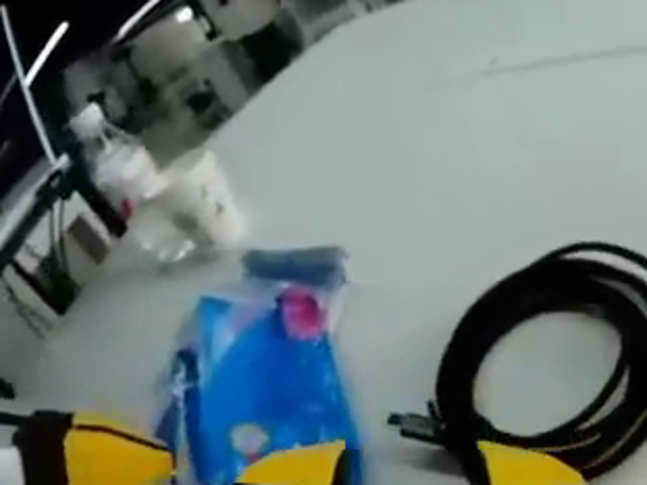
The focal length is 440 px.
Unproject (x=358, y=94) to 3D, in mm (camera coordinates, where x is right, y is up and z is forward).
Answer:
(41, 187, 536)

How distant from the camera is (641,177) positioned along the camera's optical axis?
20.4 centimetres

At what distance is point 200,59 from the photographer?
3.792 m

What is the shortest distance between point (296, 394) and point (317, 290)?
6.7cm

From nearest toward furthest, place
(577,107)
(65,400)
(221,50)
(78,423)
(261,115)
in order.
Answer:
(78,423)
(577,107)
(65,400)
(261,115)
(221,50)

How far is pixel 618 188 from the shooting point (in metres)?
0.209

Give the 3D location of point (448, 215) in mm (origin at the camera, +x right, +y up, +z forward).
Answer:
(79, 17, 271)

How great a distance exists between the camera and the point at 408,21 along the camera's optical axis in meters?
0.751

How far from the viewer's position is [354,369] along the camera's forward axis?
219 mm

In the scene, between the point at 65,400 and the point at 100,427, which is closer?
the point at 100,427

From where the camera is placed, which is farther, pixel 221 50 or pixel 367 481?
pixel 221 50

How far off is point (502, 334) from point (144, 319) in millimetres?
319

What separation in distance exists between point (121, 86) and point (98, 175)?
14.616 feet

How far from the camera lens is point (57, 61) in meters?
3.834

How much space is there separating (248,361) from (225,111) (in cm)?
401.9

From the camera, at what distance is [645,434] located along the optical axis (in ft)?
0.366

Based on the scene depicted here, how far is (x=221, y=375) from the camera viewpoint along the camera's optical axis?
215mm

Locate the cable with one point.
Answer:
(566, 342)

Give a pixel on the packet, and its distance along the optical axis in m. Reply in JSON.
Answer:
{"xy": [259, 384], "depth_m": 0.217}
